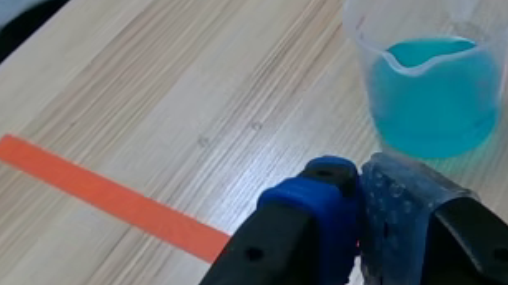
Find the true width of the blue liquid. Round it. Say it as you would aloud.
Seven centimetres.
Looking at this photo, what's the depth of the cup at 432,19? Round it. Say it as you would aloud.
Thirty-nine centimetres.
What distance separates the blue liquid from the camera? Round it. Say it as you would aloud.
Thirty-four centimetres.
